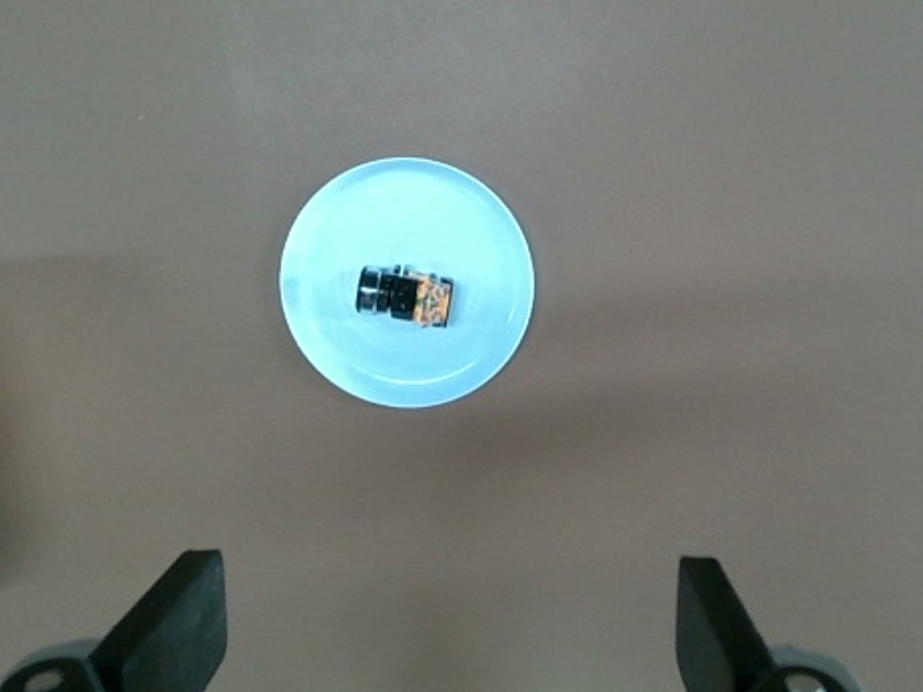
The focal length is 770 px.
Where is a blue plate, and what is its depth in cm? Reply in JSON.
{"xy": [417, 212], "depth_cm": 56.5}
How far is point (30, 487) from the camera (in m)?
0.602
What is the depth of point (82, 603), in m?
0.620
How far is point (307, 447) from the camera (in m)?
0.600
